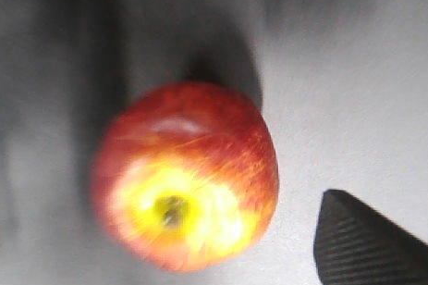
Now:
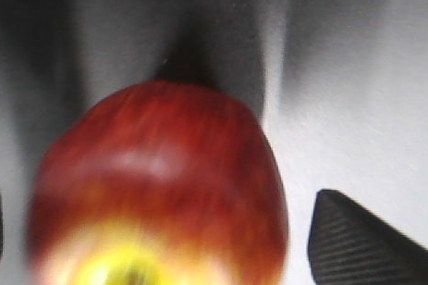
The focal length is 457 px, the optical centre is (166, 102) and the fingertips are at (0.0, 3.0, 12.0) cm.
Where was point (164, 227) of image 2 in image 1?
[197, 164]
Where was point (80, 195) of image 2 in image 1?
[141, 145]
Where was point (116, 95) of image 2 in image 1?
[161, 87]
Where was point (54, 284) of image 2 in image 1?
[119, 204]
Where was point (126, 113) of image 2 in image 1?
[169, 94]
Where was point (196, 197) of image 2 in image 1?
[217, 145]
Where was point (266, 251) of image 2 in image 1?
[263, 185]
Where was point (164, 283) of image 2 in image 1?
[195, 204]
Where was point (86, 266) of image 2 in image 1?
[142, 190]
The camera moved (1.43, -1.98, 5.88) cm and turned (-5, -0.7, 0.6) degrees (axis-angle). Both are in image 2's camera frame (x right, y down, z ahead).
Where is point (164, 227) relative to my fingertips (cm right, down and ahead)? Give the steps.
In image 1: (197, 164)
Lens distortion: small
With the camera's turn undone = (197, 164) rotated by (5, 0.7, -0.6) degrees = (203, 123)
Shift in y = 123 − 227 = -104 px
Pixels from centre = 123 − 102 = 21 px
Depth = (focal length × move down − pixels from centre × move ahead) ÷ shift = (457 × (-1.98) − 21 × 5.88) ÷ (-104) = (-904.86 − 123.48) ÷ (-104) = -1028.34 ÷ (-104) = 9.9 cm
Right of the camera = (x − centre x) × depth ÷ focal length = (164 − 166) × 9.9 ÷ 457 = 0.0 cm
Down from the camera = (y − centre y) × depth ÷ focal length = (227 − 102) × 9.9 ÷ 457 = 2.7 cm
Offset = (right, down, depth) − fingertips = (0.0, 2.7, 9.9) − (0.0, 3.0, 12.0) = (0.0, -0.3, -2.1) cm
Between the fingers? maybe
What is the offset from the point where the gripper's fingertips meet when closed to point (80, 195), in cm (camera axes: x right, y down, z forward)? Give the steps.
In image 1: (141, 145)
Lens distortion: small
With the camera's turn undone = (141, 145) rotated by (5, 0.7, -0.6) degrees = (147, 105)
Shift in y = 105 − 195 = -90 px
Pixels from centre = 105 − 102 = 3 px
Depth = (focal length × move down − pixels from centre × move ahead) ÷ shift = (457 × (-1.98) − 3 × 5.88) ÷ (-90) = (-904.86 − 17.64) ÷ (-90) = -922.5 ÷ (-90) = 10.2 cm
Right of the camera = (x − centre x) × depth ÷ focal length = (80 − 166) × 10.2 ÷ 457 = -1.9 cm
Down from the camera = (y − centre y) × depth ÷ focal length = (195 − 102) × 10.2 ÷ 457 = 2.1 cm
Offset = (right, down, depth) − fingertips = (-1.9, 2.1, 10.2) − (0.0, 3.0, 12.0) = (-1.9, -0.9, -1.8) cm
Between the fingers? maybe
